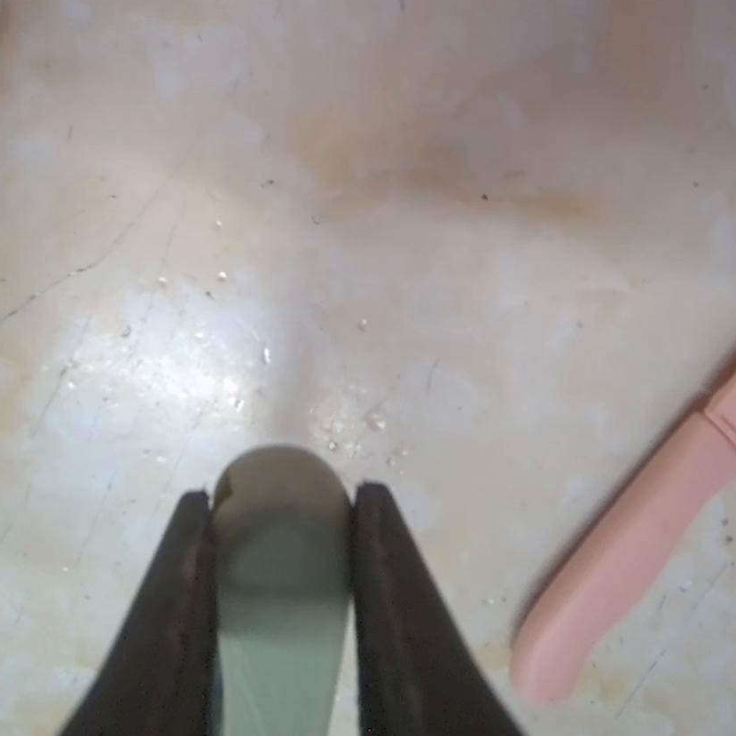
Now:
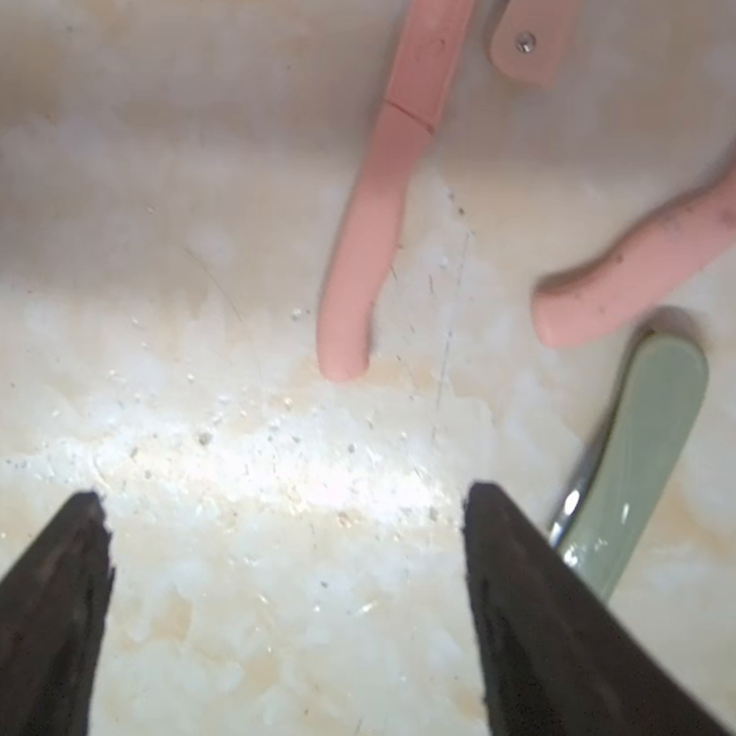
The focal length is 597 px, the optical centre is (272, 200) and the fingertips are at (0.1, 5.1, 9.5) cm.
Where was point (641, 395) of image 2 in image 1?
out of view
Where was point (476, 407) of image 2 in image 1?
[659, 723]
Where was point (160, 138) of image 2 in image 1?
[370, 364]
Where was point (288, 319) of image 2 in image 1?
[477, 603]
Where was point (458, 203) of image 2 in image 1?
[729, 530]
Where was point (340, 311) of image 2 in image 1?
[558, 631]
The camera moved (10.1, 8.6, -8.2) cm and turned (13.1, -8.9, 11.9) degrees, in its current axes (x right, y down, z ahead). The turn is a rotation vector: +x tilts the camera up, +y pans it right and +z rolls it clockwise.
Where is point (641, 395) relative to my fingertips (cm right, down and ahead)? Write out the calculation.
Match in image 1: out of view, so can't triangulate
Estimated depth ~ 19.1 cm
Right of the camera ~ 11.8 cm
Down from the camera ~ 5.8 cm
From the fingertips = (right, down, depth) - fingertips = (11.8, 5.8, 19.1) - (0.1, 5.1, 9.5) = (11.7, 0.7, 9.6) cm
Between the fingers? no
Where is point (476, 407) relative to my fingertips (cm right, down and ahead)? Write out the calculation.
Match in image 1: (659, 723)
Lens distortion: small
Without the rotation = (659, 723) rotated by (-13.1, 8.9, -11.9) degrees = (1134, 1003)
Disparity in x = 1134 - 476 = 658 px
Pixels from centre = 1134 - 272 = 862 px
Depth = (focal length * move right - pixels from centre * move ahead) / disparity = (597 * 10.1 - 862 * (-8.2)) / 658 = (6029.7 - (-7068.4)) / 658 = 13098.1 / 658 = 19.9 cm
Right of the camera ~ 6.8 cm
Down from the camera ~ 6.4 cm
From the fingertips = (right, down, depth) - fingertips = (6.8, 6.4, 19.9) - (0.1, 5.1, 9.5) = (6.7, 1.3, 10.4) cm
Between the fingers? no
